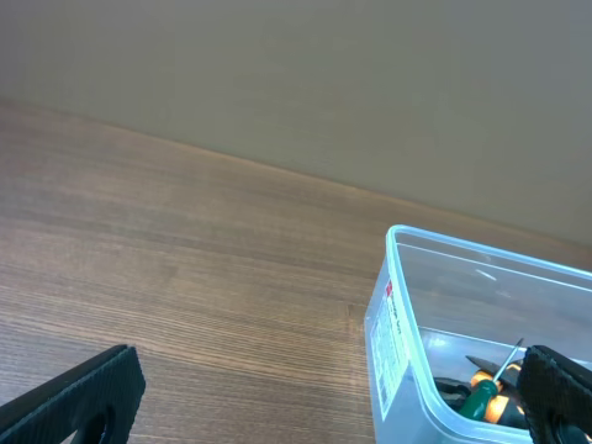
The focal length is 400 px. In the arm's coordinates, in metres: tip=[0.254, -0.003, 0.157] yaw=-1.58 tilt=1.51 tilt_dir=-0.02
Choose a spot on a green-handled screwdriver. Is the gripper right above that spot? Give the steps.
Green-handled screwdriver: pixel (474, 408)
Spot straight below the gripper: below the picture
Error right in the picture ≈ 0.152 m
Error up in the picture ≈ 0.122 m
Picture right, in the arm's axes = (cos(yaw), sin(yaw)) = (cos(-1.58), sin(-1.58)) = (-0.009, -1.000)
Picture up, in the arm's axes = (-sin(yaw), cos(yaw)) = (1.000, -0.009)
Move = error right × picture right + error up × picture up = 0.152 × (-0.009, -1.000) + 0.122 × (1.000, -0.009) = (0.121, -0.153) m
Target = tip + move = (0.254, -0.003) + (0.121, -0.153) = (0.375, -0.156) m
Distance to move = √(0.121² + (-0.153)²) = 0.195 m
Lined up (within 0.02 m)? 0.195 ≥ 0.02, so no
